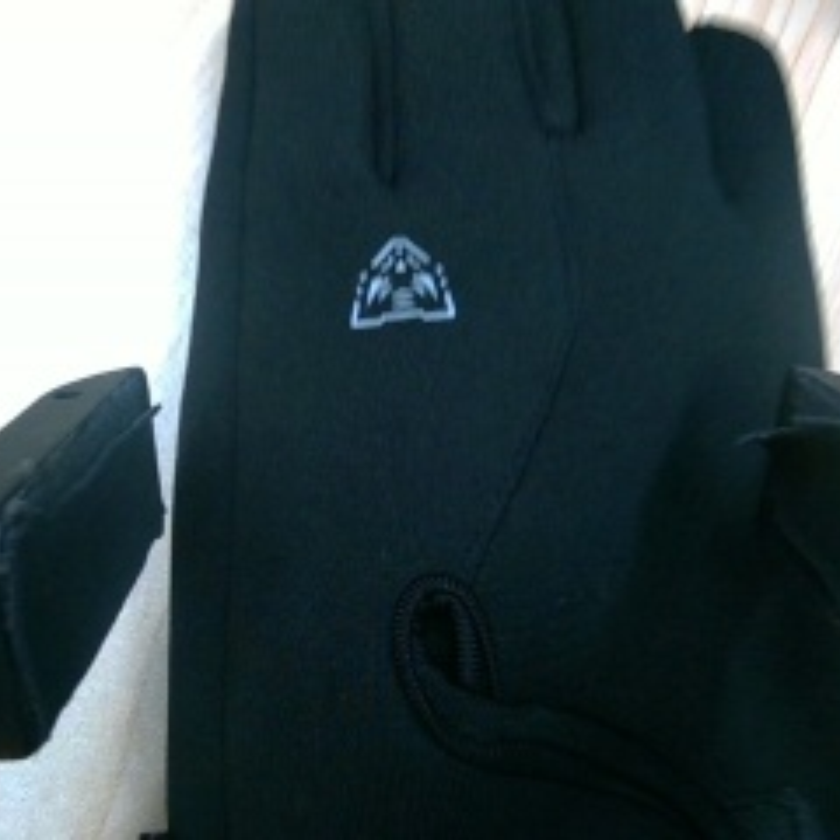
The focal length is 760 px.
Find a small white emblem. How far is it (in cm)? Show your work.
Location: (404, 292)
Edge pixels: (358, 284), (445, 276)
Size in the image = √((445 - 358)² + (284 - 276)²) = 87 px
Real size ≈ 1.5 cm
Distance = focal length · real size / size in the image = 760 · 1.5 / 87 = 13.1 cm
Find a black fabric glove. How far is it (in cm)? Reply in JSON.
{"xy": [512, 645], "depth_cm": 10.5}
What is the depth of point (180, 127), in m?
0.14
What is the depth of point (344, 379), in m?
0.12
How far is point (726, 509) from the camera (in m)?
0.12
